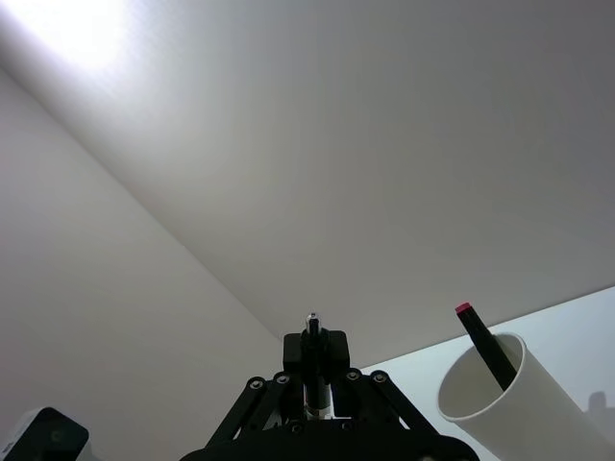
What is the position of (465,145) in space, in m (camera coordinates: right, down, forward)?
(0.189, -0.100, 0.441)

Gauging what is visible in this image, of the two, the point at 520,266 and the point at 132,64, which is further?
the point at 132,64

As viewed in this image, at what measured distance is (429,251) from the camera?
564mm

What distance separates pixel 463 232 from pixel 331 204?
0.209 metres

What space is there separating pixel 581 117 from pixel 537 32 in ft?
0.303

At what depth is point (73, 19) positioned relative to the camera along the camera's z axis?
694mm

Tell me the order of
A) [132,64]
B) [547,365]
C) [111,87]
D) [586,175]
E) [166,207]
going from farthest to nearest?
1. [166,207]
2. [111,87]
3. [132,64]
4. [547,365]
5. [586,175]

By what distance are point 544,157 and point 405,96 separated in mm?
166

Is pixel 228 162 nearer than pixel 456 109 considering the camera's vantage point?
No

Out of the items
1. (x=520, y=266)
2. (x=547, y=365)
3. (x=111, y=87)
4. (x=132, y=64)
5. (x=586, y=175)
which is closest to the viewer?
(x=586, y=175)

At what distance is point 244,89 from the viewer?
577 millimetres

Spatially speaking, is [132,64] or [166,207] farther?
[166,207]

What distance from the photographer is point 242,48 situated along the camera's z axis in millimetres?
535

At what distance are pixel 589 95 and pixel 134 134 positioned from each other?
0.792 meters

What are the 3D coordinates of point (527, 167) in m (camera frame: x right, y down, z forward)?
(0.247, -0.071, 0.417)

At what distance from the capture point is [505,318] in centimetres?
55.2

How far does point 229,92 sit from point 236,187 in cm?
18.9

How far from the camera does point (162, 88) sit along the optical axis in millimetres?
674

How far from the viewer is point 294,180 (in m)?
0.634

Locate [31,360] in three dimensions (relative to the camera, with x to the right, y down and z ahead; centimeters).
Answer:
(-49.4, 23.5, 67.9)

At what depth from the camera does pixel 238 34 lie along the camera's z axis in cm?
52.5

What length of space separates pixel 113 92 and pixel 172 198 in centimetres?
25.1

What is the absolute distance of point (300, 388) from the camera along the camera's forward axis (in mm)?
146
